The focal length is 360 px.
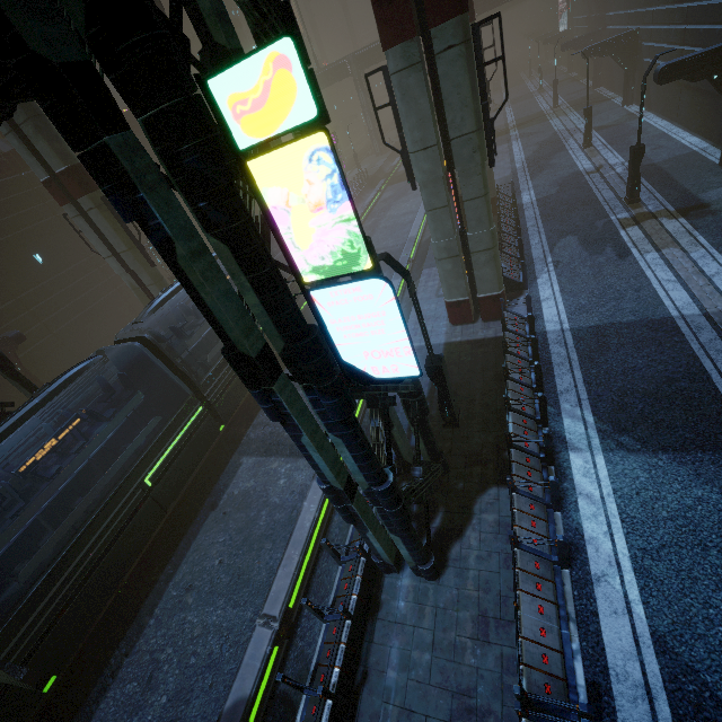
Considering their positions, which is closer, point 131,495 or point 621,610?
point 621,610

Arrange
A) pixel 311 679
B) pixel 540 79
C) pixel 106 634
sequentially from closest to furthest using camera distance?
pixel 311 679, pixel 106 634, pixel 540 79

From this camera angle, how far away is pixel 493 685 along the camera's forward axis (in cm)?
633

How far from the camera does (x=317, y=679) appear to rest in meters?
6.93

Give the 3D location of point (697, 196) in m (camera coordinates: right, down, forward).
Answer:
(14.79, -7.21, 15.86)

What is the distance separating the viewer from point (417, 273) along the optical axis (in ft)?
70.1

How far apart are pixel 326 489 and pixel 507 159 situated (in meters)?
32.8

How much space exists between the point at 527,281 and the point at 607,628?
1179 centimetres

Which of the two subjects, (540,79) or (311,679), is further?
(540,79)

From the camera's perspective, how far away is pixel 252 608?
32.6ft

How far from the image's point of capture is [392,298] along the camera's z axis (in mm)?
3525

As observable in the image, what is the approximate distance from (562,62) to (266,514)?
80874 mm

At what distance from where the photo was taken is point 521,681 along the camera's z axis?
5.71m

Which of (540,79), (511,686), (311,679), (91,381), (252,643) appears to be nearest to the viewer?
(511,686)

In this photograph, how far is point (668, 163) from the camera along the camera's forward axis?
19.3m

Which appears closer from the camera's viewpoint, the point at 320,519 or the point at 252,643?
the point at 252,643

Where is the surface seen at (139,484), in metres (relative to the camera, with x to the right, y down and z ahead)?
(-7.03, 3.92, 11.45)

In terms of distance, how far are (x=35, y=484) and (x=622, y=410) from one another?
16.5 metres

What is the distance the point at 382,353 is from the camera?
403 centimetres

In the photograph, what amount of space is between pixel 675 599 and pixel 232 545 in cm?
1120

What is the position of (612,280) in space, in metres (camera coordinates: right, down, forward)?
(9.42, -3.03, 13.55)

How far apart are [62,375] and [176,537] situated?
659cm

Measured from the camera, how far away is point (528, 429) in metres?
9.42
